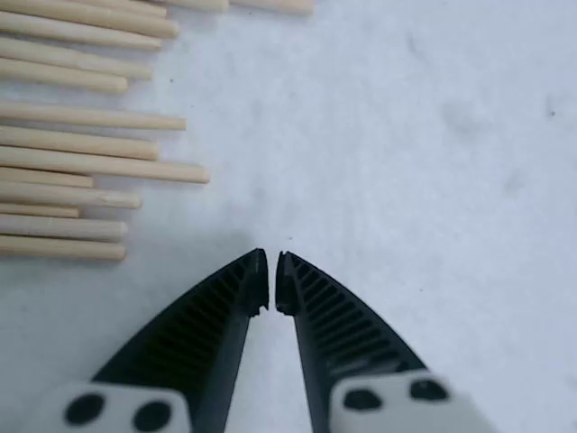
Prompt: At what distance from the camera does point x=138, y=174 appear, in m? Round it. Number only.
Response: 0.14

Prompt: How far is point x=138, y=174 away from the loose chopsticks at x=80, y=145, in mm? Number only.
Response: 19

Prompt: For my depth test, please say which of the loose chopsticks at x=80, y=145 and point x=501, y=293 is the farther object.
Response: point x=501, y=293

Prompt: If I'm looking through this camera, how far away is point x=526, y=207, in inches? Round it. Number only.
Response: 7

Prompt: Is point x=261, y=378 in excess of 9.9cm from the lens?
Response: yes

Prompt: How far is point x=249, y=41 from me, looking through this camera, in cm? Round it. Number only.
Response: 15

